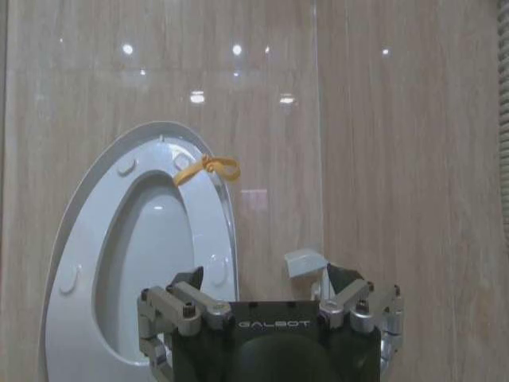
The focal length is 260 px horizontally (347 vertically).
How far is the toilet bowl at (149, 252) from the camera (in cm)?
58.0
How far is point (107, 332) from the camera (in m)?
0.534
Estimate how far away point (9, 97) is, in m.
0.877
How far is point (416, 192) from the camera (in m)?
0.432
